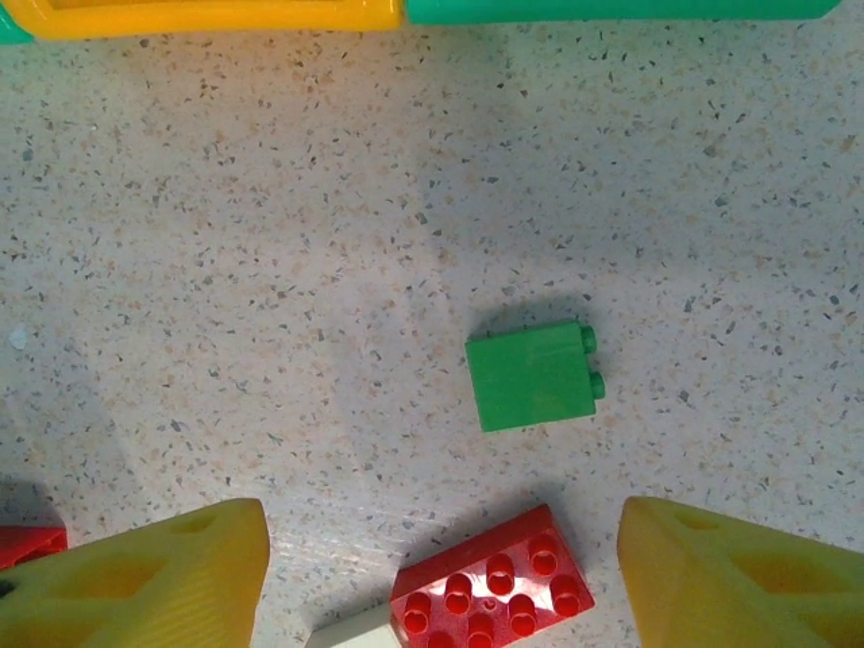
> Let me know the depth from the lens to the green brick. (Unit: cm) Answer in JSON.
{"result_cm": 17.4}
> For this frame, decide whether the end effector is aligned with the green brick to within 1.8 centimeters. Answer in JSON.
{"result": false}
